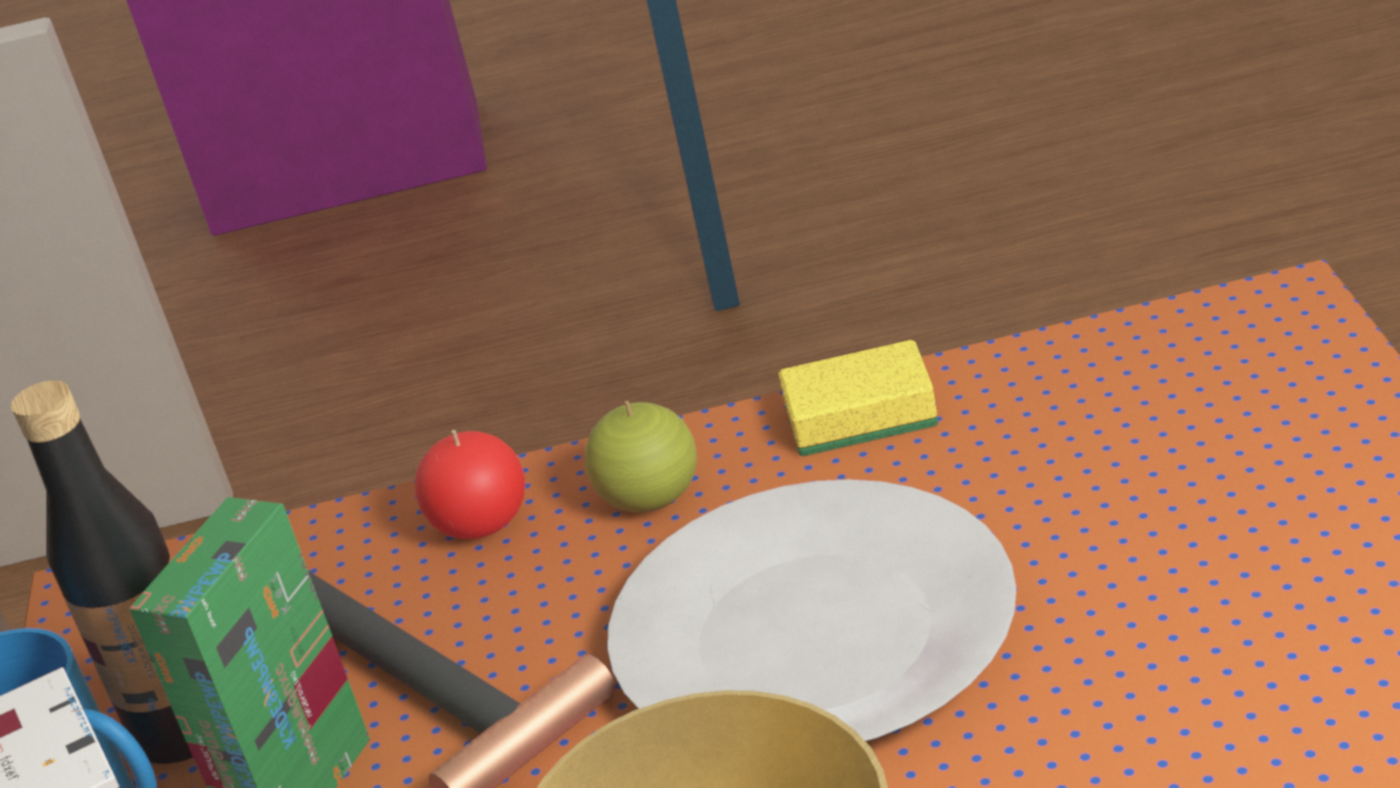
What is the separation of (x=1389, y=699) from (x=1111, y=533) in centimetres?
19.6

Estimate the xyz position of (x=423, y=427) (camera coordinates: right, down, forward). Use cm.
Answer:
(-38.1, 4.6, 303.8)

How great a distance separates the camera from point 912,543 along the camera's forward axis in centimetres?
125.0

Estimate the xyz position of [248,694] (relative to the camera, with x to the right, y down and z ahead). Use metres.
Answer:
(-0.227, 0.151, 1.108)

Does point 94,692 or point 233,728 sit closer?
point 233,728

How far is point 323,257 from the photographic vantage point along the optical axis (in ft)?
11.450

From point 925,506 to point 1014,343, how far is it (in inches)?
7.57

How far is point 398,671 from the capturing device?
1231 mm

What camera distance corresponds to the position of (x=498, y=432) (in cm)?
299.4

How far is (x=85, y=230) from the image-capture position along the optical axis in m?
2.701

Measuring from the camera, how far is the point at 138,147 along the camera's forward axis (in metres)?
3.954

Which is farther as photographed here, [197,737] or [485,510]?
[485,510]

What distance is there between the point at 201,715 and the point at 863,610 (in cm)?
36.1

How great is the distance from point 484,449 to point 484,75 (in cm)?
268.9

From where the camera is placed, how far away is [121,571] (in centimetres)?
115.7

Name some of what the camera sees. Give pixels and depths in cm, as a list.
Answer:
- sponge [858,398]: 134.1 cm
- plate [819,603]: 123.2 cm

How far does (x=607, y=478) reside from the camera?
51.41 inches

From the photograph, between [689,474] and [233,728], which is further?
[689,474]
